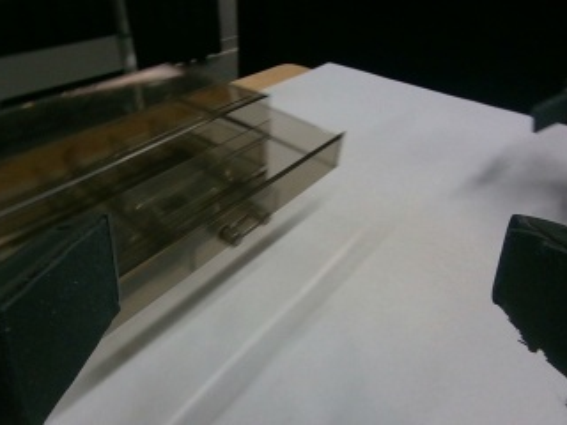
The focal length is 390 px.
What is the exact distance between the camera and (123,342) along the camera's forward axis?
0.250 metres

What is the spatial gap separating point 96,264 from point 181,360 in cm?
18.6

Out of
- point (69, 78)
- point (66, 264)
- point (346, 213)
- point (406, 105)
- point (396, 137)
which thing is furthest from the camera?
point (69, 78)

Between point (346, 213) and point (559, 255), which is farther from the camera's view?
point (346, 213)

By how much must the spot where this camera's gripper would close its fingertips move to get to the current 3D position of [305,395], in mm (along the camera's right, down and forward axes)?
(8, 102, 116)

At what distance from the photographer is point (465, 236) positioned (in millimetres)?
352

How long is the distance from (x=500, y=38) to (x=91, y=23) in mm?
1751

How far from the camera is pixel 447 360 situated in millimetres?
254

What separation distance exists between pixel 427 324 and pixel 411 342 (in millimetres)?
21

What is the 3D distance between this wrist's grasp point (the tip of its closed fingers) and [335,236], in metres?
0.234

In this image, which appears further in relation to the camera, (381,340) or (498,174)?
(498,174)

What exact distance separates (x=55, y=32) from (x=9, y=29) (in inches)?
7.24

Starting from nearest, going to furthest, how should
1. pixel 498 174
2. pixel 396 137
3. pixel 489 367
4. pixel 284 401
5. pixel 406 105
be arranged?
pixel 284 401 → pixel 489 367 → pixel 498 174 → pixel 396 137 → pixel 406 105

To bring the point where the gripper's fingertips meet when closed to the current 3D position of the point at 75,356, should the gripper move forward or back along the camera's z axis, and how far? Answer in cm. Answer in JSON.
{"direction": "back", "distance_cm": 4.1}

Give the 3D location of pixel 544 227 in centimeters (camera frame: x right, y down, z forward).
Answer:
(5.4, 0.3, 8.1)

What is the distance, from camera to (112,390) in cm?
22.5

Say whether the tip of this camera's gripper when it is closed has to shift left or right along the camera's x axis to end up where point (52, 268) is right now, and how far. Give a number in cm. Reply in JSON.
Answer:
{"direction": "left", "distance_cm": 4.6}

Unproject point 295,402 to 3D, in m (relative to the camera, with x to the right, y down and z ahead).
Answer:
(0.007, 0.112, 0.226)

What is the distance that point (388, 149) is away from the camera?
0.472 metres

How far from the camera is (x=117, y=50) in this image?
65.28 inches

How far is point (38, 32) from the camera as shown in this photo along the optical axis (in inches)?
64.81

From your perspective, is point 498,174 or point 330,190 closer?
point 330,190

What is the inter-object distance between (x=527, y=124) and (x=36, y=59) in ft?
5.408

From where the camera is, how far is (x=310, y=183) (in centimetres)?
28.3

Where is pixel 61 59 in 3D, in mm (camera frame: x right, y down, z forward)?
(-899, -620, 1513)

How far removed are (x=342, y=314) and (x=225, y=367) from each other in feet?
0.297

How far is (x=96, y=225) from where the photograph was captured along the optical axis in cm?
7.9
